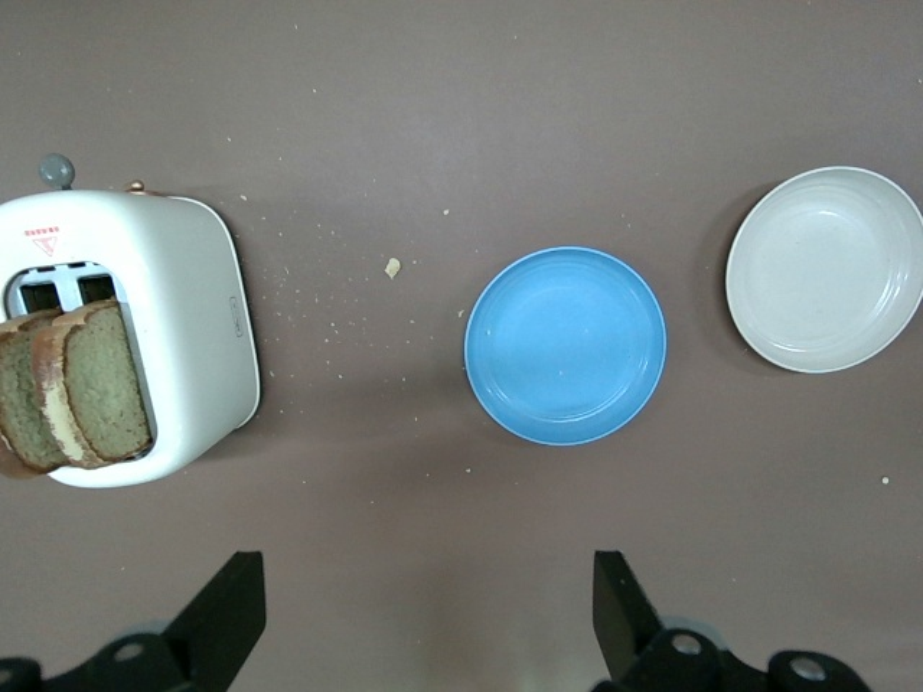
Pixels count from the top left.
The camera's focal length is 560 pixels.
Which way must the camera pan, right or left, for the toaster to leave the frame without ever passing the middle?

right

Which way should the wrist camera pan, left or right, to bring the toaster to the middle of the image?

left

